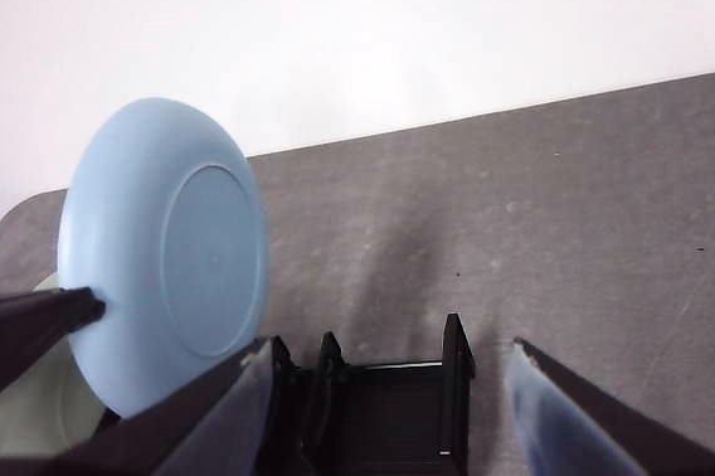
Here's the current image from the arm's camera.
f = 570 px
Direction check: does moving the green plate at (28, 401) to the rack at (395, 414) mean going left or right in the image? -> right
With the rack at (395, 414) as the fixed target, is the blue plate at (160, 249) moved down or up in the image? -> down
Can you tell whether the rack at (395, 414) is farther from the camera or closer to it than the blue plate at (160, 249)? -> farther
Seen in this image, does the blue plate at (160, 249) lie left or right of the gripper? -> left
